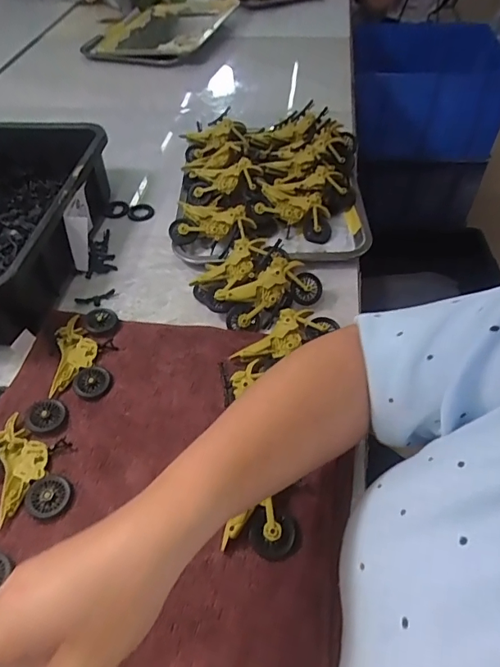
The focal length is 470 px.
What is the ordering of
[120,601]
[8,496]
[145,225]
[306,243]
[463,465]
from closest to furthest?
[120,601]
[463,465]
[8,496]
[306,243]
[145,225]

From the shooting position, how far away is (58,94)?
1.085 meters

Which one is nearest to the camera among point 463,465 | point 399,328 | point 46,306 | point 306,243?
point 463,465

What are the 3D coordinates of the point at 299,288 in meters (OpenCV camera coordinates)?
(0.058, -0.053, 0.545)

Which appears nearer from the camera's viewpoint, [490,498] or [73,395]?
[490,498]

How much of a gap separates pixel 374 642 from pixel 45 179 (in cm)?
75.9

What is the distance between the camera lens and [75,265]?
61.3cm

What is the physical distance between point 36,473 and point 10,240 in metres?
0.384

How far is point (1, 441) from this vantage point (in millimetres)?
443

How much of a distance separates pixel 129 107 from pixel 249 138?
1.321 feet

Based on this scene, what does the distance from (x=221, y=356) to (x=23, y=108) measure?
986 mm

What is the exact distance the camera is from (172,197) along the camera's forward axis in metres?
0.764

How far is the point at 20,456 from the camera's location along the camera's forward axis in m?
0.436

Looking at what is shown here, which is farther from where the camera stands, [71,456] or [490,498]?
[71,456]

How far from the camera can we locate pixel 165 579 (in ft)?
0.745

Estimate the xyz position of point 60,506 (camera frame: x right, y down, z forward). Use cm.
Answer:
(-16.5, 15.1, 40.8)

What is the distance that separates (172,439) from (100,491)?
0.254 ft

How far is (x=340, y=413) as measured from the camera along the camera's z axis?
32.1 centimetres

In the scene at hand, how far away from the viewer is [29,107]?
112.7 centimetres

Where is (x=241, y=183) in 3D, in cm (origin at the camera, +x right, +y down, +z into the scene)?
(-1.2, -21.5, 67.5)

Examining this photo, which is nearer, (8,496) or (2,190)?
(8,496)

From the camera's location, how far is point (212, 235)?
0.629 meters

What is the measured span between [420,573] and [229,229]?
1.601 feet
